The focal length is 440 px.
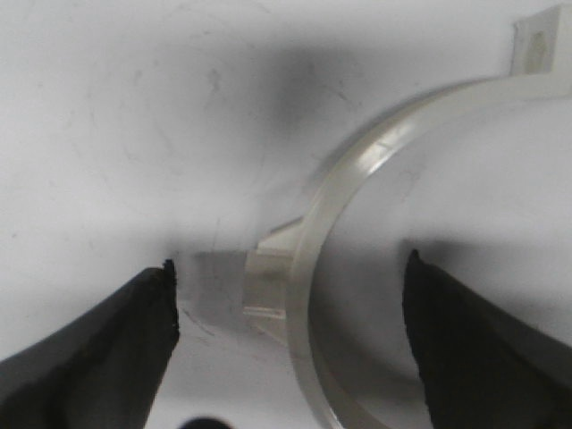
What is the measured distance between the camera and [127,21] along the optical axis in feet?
0.404

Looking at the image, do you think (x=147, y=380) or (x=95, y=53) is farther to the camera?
(x=95, y=53)

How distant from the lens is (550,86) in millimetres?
110

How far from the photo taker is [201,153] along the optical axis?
12.8 centimetres

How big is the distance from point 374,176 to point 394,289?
0.035 metres

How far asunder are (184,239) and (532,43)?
11.0 cm

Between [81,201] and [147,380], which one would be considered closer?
[147,380]

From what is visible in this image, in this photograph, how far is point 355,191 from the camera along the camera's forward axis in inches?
4.52

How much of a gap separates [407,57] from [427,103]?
1.5 cm

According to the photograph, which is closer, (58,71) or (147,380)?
(147,380)

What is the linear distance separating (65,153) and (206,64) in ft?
0.161

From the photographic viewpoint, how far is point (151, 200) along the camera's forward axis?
0.131m

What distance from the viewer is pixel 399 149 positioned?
0.117 metres

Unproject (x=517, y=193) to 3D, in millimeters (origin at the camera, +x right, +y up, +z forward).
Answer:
(66, 0, 127)

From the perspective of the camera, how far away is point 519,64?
11.9 centimetres

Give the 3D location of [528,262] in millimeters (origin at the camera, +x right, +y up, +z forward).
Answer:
(71, -20, 130)

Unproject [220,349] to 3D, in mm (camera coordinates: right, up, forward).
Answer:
(-21, -49, 138)

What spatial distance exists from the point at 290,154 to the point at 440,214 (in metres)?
0.047

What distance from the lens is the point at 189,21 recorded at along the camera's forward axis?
123 mm

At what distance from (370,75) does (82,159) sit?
8.7 cm

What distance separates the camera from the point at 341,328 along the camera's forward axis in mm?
135
